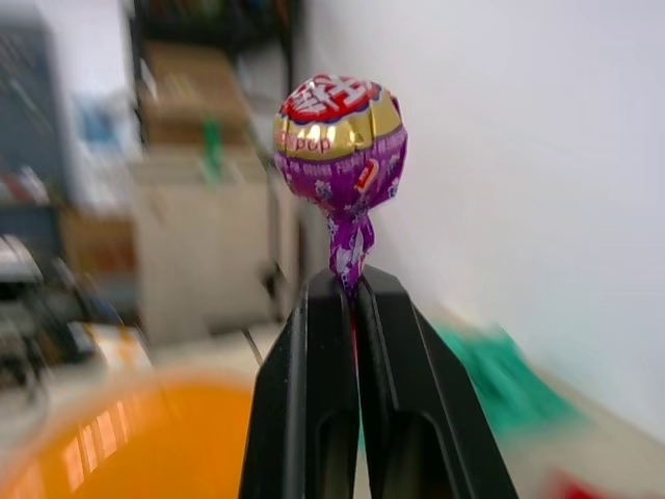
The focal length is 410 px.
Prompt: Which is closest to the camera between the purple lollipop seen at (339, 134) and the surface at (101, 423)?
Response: The closer one is the purple lollipop seen at (339, 134).

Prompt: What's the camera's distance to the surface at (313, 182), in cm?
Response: It's about 8.0 centimetres away.

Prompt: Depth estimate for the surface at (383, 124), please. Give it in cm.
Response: Estimated at 8.1 centimetres.

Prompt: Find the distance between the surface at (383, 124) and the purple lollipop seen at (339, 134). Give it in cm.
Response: Close to 1.0 centimetres.

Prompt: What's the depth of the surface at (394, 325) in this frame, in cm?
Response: Around 7.1 centimetres.

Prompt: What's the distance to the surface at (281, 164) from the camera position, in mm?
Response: Estimated at 84 millimetres.

